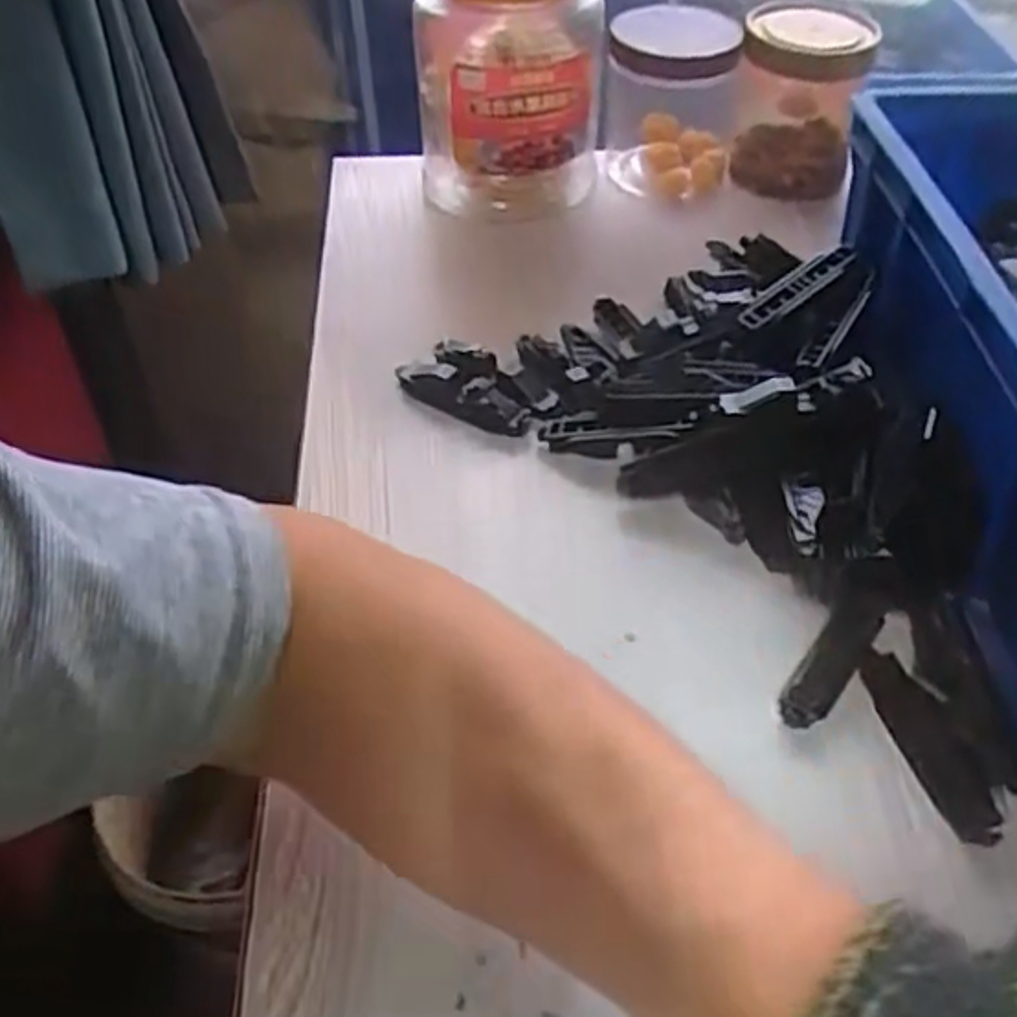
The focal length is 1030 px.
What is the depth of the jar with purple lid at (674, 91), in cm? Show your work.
Endpoints: (673, 4), (673, 204)
True size: about 13.3 cm
Size in the image = 204 - 4 = 200 px
Distance from the camera = focal length * true size / size in the image = 1030 * 13.3 / 200 = 68.5 cm
